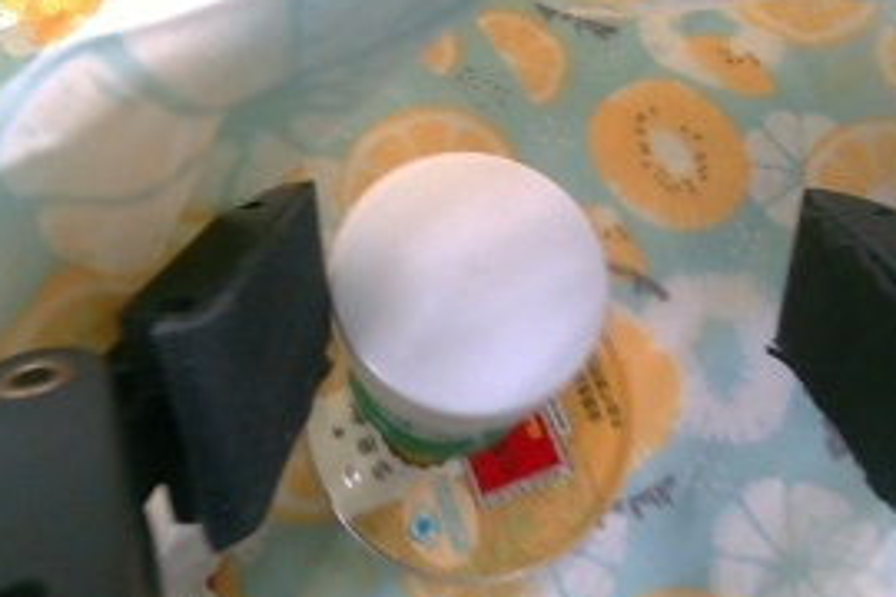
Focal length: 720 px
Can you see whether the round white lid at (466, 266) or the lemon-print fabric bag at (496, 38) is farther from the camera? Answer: The lemon-print fabric bag
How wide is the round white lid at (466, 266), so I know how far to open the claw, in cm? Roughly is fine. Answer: 4 cm
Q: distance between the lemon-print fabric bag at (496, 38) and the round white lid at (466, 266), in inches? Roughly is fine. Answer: 5 in
